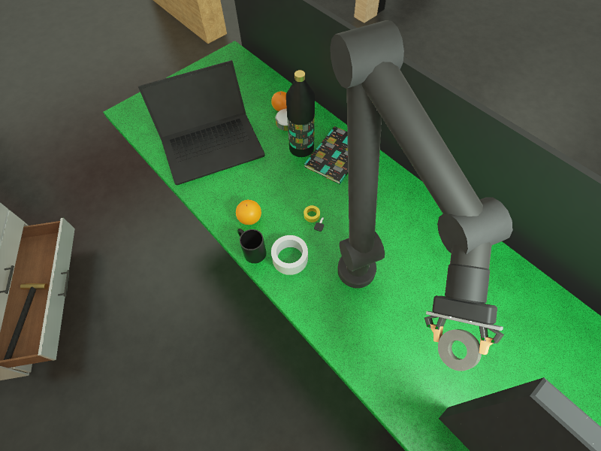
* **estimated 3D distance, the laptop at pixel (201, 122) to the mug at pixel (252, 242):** 0.53 m
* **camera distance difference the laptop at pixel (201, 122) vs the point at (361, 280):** 0.32 m
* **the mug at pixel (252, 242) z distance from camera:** 1.17 m
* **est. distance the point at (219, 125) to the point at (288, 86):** 0.33 m
